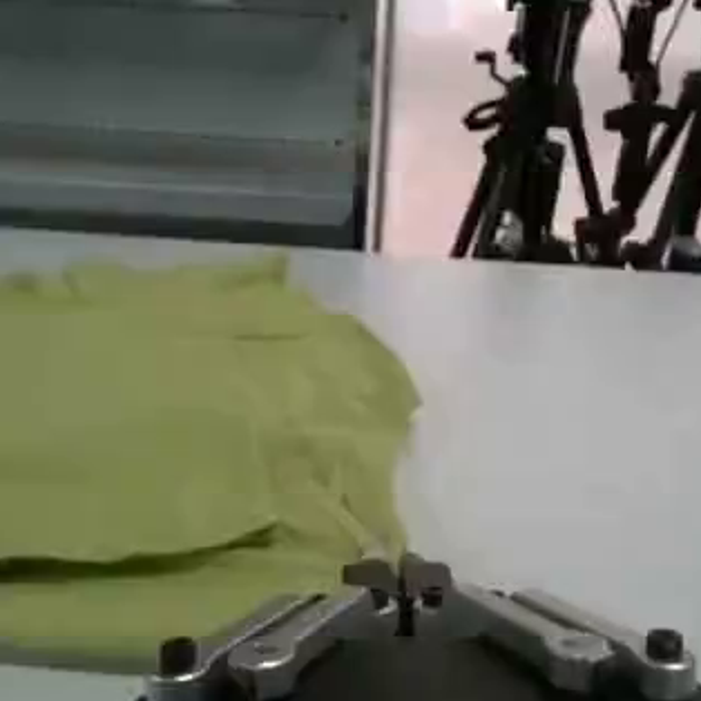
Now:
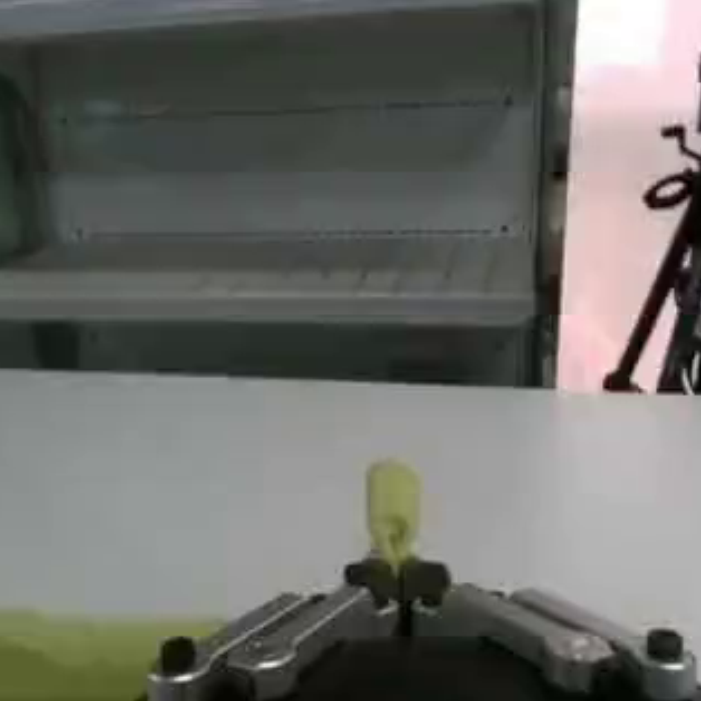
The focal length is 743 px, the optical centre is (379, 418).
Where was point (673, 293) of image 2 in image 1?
[484, 203]
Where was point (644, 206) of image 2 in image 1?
[463, 127]
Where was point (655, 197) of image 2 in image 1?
[473, 119]
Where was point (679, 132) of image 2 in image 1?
[490, 58]
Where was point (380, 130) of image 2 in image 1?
[217, 33]
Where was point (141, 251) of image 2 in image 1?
out of view
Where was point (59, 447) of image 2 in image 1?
out of view
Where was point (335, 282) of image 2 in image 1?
[166, 177]
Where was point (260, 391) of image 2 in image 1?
[65, 242]
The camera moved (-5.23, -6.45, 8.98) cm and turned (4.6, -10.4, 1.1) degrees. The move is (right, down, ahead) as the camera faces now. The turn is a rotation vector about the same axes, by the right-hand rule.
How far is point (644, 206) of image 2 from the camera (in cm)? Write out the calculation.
Match in image 1: (463, 127)
Lens distortion: small
With the camera's turn undone = (463, 127) rotated by (-4.6, 10.4, -1.1) degrees = (594, 182)
Parallax in x = 594 - 644 = -50 px
Pixels from centre = 594 - 379 = 215 px
Depth = (focal length × move right - pixels from centre × move ahead) / parallax = (743 × (-5.23) - 215 × 8.98) / (-50) = (-3885.89 - 1930.7) / (-50) = -5816.59 / (-50) = 116.3 cm
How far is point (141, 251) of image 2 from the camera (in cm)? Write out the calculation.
Match in image 1: out of view, so can't triangulate
Depth ≈ 126.3 cm
